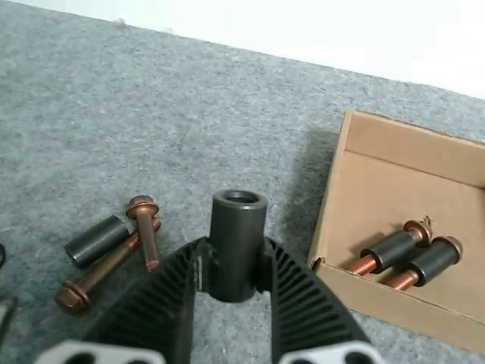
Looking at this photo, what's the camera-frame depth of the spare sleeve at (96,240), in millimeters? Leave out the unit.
203
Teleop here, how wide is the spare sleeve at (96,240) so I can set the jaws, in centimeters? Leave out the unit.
1.8
